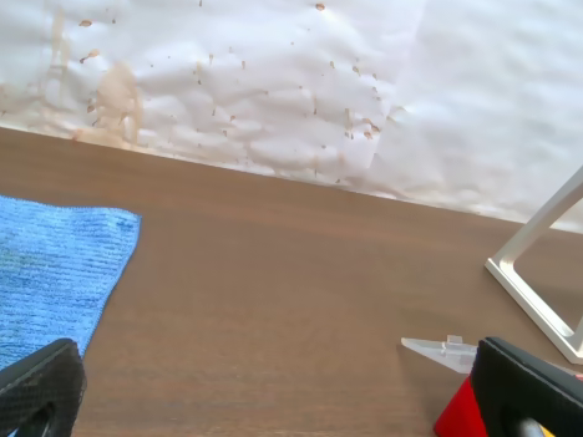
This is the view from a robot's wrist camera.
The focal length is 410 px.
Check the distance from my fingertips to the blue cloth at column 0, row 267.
Estimated at 318 millimetres.
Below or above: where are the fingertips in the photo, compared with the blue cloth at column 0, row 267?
The fingertips appear below the blue cloth at column 0, row 267 in the photo.
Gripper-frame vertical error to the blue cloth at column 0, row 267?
Shift 110 millimetres down.
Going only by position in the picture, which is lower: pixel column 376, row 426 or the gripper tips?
In the picture, pixel column 376, row 426 appears lower than the gripper tips.
